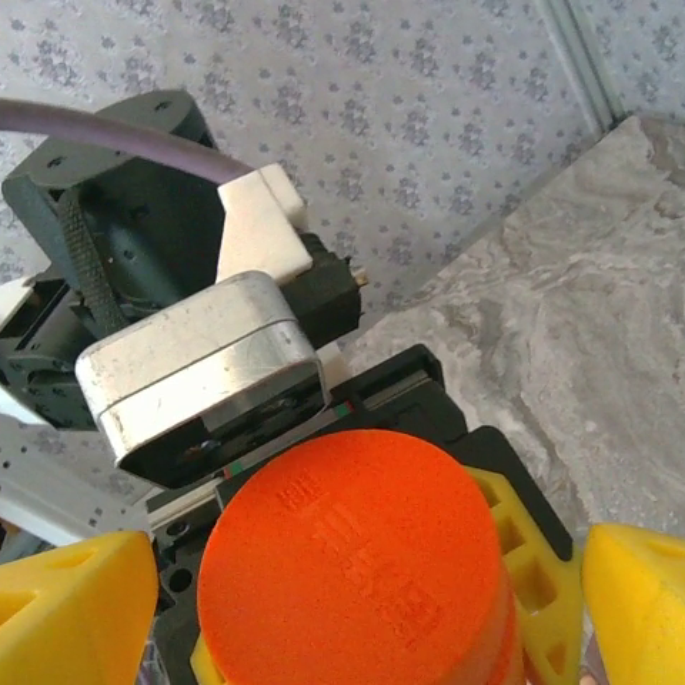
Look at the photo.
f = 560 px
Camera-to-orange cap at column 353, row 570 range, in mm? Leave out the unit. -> 83
